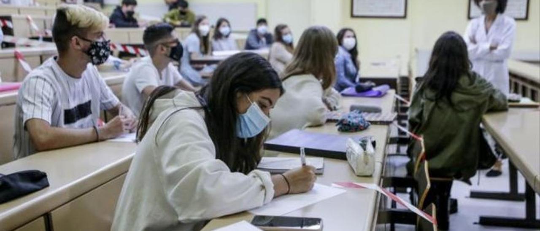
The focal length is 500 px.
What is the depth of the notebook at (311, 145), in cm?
190.7
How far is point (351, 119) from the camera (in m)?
2.254
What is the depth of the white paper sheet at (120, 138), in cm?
199.8
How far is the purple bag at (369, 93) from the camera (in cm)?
359.2
